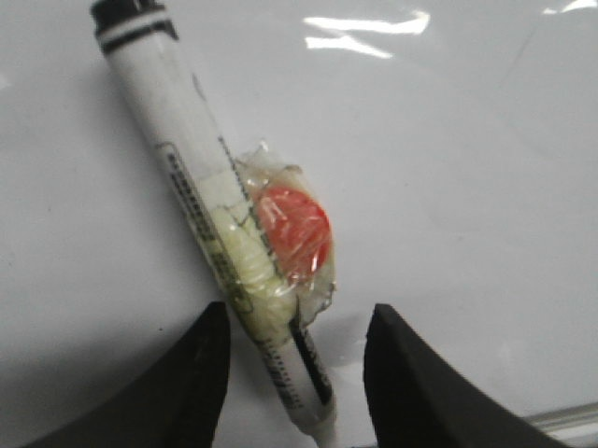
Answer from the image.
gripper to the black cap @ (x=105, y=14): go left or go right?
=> left
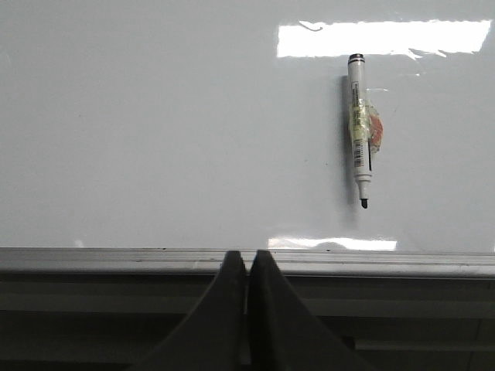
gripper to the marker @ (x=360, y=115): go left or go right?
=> right
